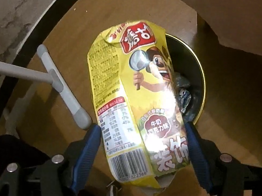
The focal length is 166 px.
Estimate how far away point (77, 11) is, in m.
0.712
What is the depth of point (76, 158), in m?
0.075
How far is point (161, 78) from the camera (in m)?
0.114
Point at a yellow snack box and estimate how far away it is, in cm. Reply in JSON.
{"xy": [136, 103], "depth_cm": 11.2}
